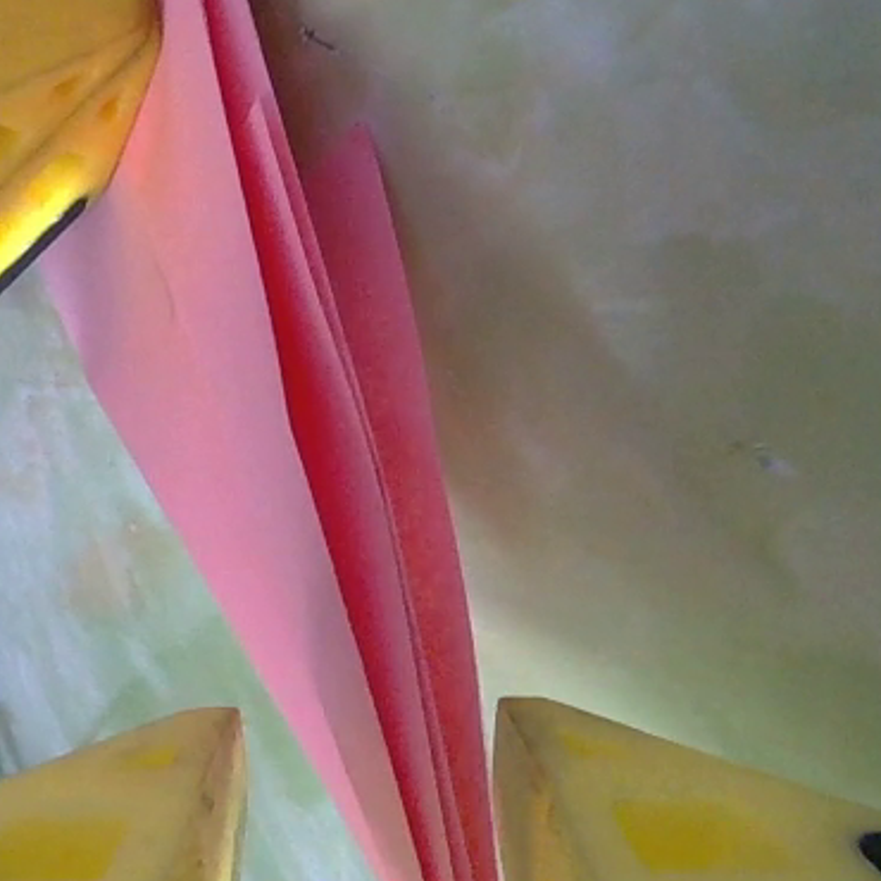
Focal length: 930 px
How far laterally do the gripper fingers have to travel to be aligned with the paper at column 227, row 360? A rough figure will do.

Left by 19 mm.

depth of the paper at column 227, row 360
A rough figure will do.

126 mm.

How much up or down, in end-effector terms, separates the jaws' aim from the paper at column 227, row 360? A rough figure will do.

Up by 22 mm.

